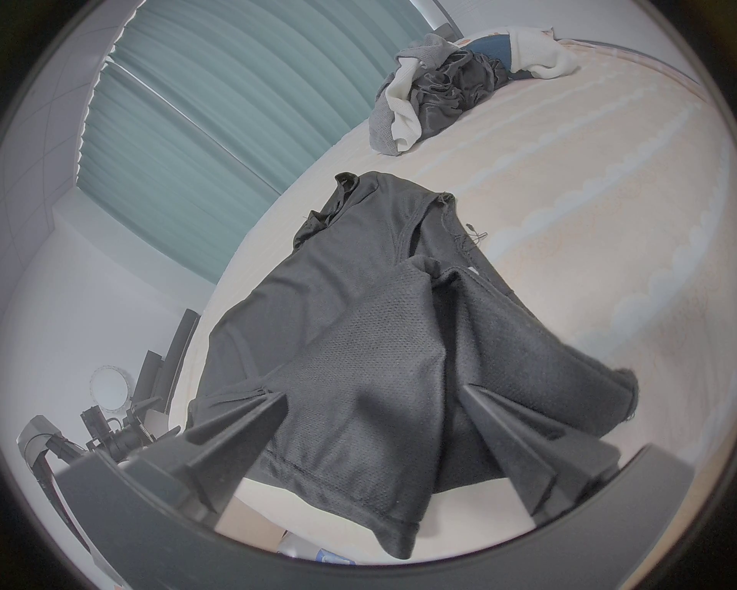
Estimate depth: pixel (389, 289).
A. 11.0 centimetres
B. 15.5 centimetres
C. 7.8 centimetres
A.
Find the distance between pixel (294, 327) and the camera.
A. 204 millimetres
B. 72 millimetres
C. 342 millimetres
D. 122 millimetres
A.
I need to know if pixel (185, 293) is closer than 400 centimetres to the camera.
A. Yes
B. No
A.
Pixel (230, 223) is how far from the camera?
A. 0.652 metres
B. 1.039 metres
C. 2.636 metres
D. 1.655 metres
D.
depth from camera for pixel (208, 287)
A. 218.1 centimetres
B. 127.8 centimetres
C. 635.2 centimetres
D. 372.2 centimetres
A.
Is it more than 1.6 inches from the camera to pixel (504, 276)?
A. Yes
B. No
A.
